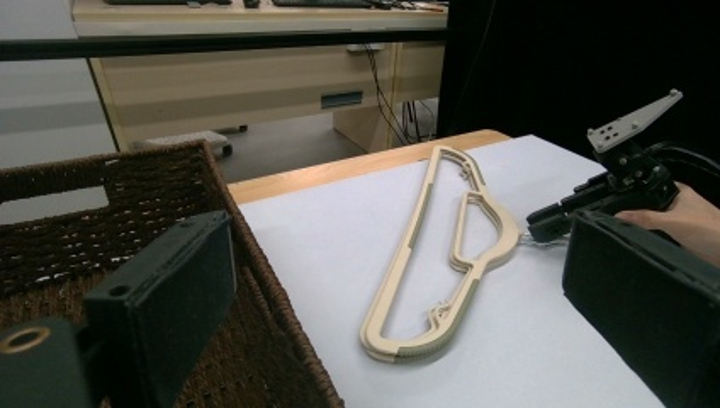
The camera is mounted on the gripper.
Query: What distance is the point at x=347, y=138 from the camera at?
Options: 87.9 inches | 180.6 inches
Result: 87.9 inches
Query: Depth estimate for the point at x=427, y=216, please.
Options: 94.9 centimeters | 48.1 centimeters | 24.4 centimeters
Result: 48.1 centimeters
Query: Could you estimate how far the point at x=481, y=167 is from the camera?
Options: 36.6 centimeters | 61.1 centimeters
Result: 61.1 centimeters
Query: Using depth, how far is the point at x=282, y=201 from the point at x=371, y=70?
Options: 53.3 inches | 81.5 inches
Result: 53.3 inches
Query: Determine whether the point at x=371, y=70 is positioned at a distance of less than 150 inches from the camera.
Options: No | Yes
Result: Yes
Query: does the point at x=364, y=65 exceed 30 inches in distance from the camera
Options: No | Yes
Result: Yes
